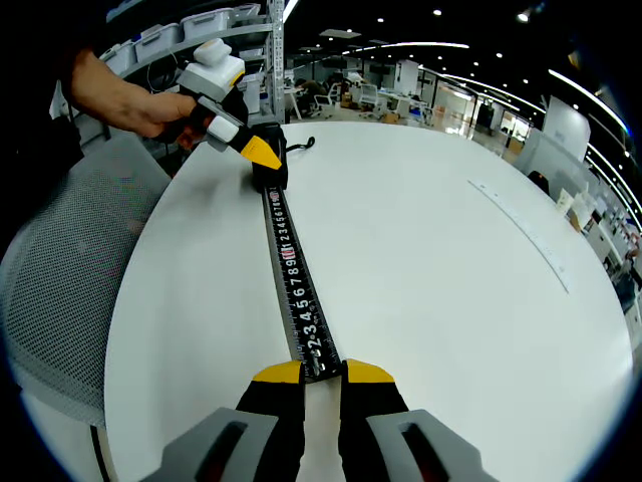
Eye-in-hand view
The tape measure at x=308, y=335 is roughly 26 mm across.
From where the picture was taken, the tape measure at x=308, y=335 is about 122 mm away.
